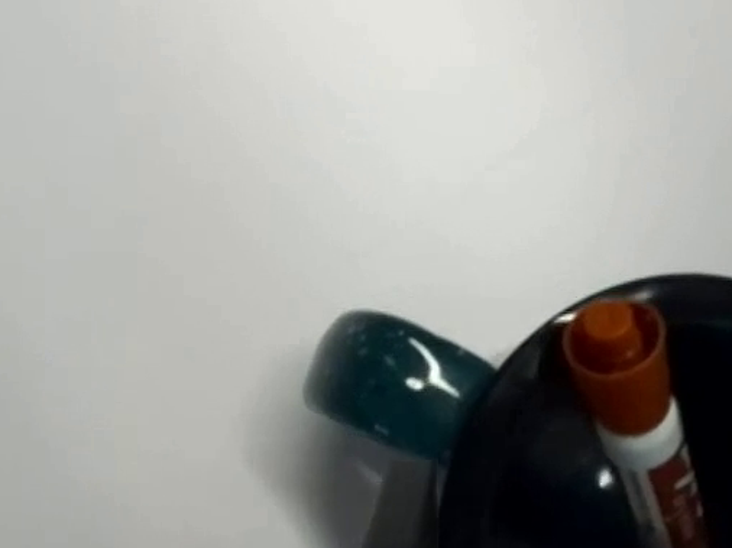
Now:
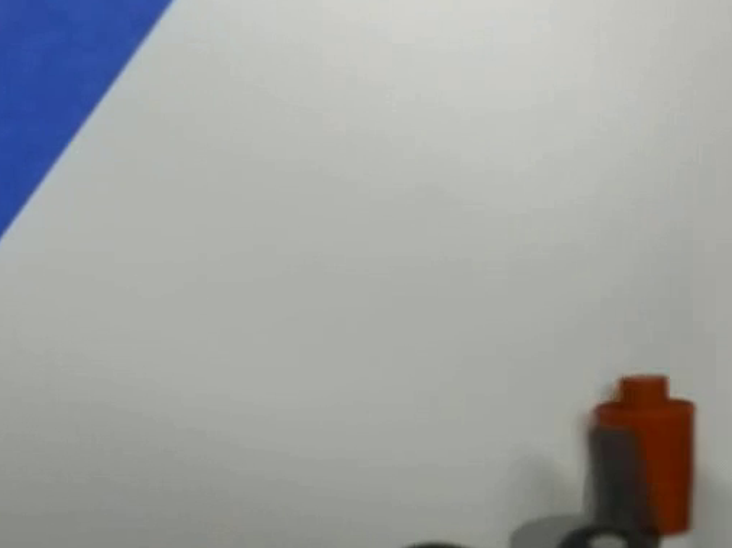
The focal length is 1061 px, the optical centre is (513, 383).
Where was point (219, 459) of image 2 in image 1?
out of view
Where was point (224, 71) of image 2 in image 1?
out of view
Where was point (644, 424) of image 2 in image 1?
moved
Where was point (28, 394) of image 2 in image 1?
out of view
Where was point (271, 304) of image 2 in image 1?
out of view
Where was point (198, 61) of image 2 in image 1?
out of view
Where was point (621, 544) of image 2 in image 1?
on the gripper
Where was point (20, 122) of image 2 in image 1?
out of view
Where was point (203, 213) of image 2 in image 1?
out of view
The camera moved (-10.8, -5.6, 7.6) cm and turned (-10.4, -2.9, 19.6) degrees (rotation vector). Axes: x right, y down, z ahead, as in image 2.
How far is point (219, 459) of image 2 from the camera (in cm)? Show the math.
Match in image 1: out of view, so can't triangulate
Estimated depth ≈ 18.7 cm
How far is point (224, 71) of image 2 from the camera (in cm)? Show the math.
Match in image 1: out of view, so can't triangulate
Estimated depth ≈ 18.1 cm
